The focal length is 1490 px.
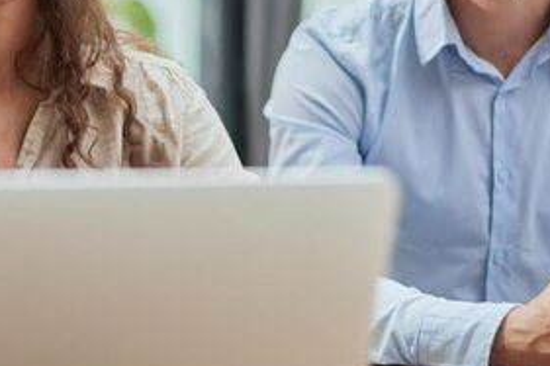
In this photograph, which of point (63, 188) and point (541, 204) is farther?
point (541, 204)

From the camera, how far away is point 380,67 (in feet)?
7.46

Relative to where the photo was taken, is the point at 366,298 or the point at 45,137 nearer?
the point at 366,298

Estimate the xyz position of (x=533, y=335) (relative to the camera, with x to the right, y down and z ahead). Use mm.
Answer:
(280, 165, 1643)

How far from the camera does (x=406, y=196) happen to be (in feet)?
7.41

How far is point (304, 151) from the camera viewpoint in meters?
2.18

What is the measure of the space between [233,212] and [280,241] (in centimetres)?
4

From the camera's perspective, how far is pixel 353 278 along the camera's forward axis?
0.98 meters

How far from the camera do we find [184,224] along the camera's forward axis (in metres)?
0.93

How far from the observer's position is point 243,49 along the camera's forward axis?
4.52 metres

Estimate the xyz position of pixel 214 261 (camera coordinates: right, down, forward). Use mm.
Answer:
(-38, 49, 945)

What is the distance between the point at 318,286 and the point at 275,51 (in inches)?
139

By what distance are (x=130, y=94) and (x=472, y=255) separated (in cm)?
62

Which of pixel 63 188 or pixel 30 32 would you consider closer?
pixel 63 188

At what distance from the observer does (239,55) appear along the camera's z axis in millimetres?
4530

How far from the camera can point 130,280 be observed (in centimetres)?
93

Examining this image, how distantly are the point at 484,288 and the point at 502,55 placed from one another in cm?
35

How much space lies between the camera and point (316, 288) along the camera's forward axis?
3.20ft

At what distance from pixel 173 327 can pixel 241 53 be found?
11.8 ft

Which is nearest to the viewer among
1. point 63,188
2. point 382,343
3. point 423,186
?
point 63,188

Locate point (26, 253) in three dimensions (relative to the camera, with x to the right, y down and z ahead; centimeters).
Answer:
(-15, 4, 91)

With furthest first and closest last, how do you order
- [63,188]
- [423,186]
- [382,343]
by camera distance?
[423,186] > [382,343] > [63,188]

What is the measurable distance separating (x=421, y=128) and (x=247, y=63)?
228cm
